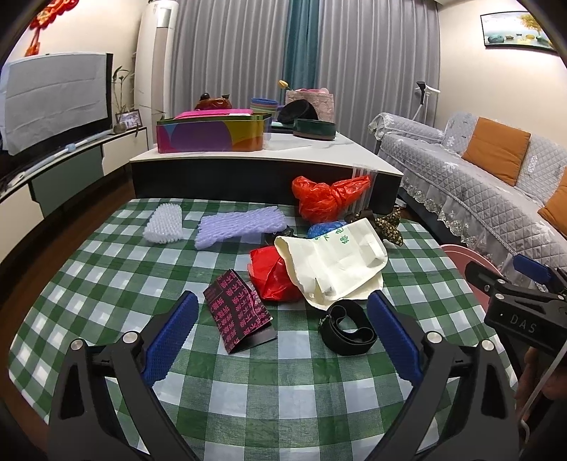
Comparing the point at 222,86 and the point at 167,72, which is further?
the point at 222,86

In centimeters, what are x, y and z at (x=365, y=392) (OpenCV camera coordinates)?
(7.5, 14.6, 14.8)

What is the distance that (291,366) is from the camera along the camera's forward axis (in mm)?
174

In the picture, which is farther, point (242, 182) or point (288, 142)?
point (288, 142)

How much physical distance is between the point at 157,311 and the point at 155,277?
5.7 centimetres

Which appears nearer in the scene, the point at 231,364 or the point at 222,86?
the point at 231,364

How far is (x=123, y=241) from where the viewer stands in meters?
0.301

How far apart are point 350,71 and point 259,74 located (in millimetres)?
910

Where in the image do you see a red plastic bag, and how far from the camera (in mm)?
(269, 277), 239 mm

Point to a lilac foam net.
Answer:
[241,226]

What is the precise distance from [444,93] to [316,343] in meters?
2.687

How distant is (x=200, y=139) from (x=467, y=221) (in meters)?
0.972

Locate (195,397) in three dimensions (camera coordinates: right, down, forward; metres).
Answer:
(-0.075, 0.142, 0.135)

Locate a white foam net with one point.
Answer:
[164, 223]

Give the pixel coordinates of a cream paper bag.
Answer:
(332, 262)

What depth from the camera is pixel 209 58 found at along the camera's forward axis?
1598mm

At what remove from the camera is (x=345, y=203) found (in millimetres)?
360

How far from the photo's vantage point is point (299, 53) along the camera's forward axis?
5.064 ft

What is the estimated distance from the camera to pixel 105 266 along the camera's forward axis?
0.807 ft

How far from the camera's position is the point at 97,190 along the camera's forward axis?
1.191 m

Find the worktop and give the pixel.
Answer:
(106, 284)

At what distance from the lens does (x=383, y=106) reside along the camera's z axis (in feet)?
6.108

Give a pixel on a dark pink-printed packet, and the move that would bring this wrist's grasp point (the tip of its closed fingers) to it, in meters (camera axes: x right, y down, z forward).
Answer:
(237, 312), offset (-0.044, 0.043, 0.066)
